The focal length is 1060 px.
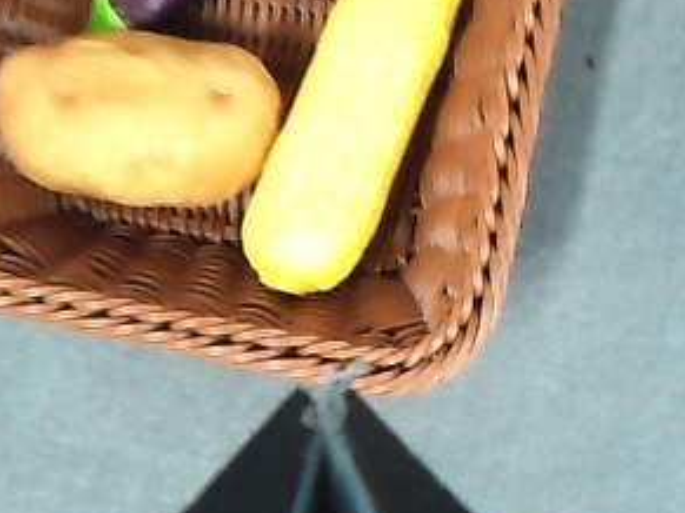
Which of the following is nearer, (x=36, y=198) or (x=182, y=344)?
(x=182, y=344)

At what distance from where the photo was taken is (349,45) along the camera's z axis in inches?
13.11

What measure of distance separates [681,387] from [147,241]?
0.194 m

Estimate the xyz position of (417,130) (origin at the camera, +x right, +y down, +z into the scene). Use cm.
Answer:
(2.7, -4.5, 37.6)

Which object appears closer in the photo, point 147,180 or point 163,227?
point 147,180

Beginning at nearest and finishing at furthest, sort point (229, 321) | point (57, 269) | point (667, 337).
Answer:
point (229, 321) < point (57, 269) < point (667, 337)

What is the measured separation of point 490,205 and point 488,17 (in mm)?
68

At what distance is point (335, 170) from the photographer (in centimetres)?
32.9

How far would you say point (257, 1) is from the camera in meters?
0.379

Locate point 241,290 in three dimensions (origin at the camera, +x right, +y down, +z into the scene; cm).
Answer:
(-3.3, 1.1, 34.8)

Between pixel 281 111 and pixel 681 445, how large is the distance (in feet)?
0.583

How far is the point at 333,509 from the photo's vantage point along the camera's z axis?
0.112 metres

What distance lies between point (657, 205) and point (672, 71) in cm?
4.8

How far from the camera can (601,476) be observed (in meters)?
0.371

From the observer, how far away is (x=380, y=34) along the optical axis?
1.091ft

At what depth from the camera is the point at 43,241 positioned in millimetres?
361

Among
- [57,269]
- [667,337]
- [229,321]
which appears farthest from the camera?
[667,337]

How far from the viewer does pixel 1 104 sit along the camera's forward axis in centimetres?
33.4

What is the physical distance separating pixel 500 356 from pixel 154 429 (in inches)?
5.05

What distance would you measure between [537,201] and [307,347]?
0.363 ft

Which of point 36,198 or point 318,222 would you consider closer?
point 318,222

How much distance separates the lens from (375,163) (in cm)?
33.3

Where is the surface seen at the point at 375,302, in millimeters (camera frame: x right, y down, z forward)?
(11, 15, 349)
